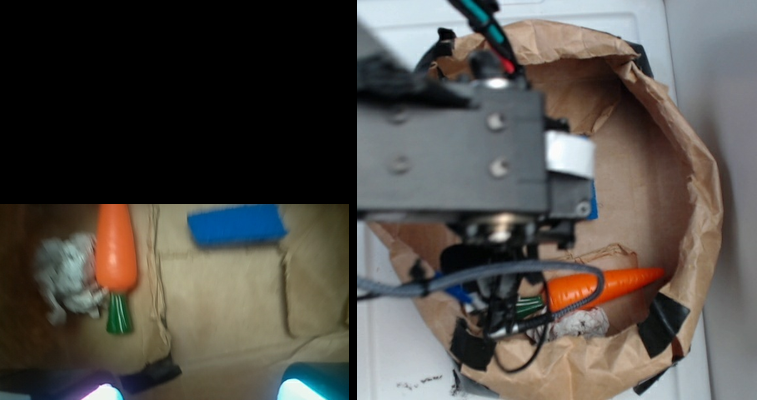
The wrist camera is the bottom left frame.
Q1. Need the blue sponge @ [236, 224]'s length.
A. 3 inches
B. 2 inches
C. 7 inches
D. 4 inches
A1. A. 3 inches

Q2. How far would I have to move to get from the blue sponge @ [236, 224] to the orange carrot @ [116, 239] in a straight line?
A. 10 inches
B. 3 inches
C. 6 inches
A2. B. 3 inches

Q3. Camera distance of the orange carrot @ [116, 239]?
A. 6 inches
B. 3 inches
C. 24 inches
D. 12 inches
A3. A. 6 inches

